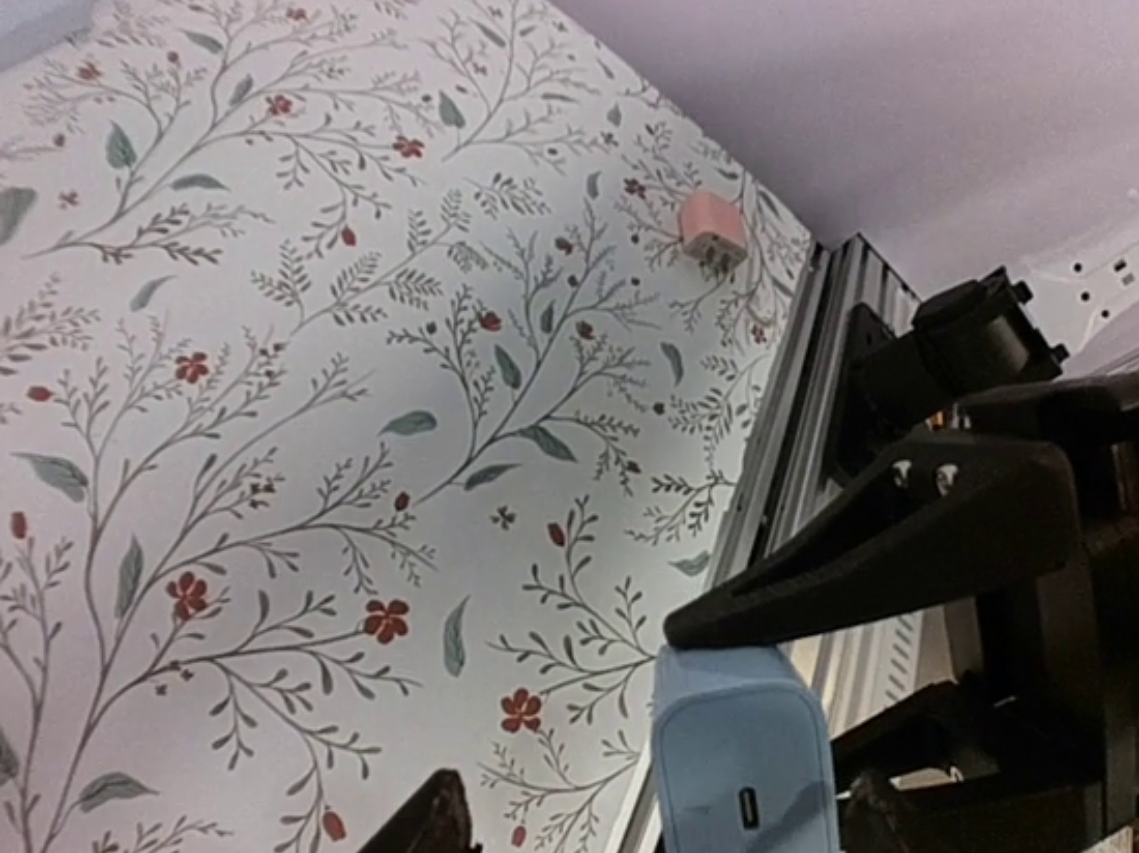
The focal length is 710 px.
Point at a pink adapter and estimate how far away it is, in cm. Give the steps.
Location: (713, 226)
Edge pixels: (712, 193), (712, 268)
Size in pixels = 268 - 193 = 75 px
Actual size ≈ 5.1 cm
Distance from the camera = focal length × actual size / size in pixels = 710 × 5.1 / 75 = 48.3 cm
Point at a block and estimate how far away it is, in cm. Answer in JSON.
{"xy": [746, 779], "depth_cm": 10.0}
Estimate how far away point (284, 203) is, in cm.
28.3
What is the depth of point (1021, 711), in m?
0.15
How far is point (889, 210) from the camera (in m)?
0.63
